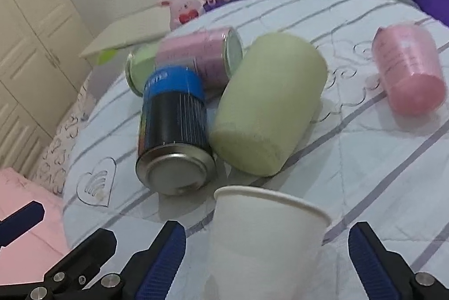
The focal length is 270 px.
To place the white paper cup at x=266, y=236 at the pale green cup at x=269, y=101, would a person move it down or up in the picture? up
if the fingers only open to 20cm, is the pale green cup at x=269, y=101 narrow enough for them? yes
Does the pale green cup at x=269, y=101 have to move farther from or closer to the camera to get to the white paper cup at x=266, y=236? closer
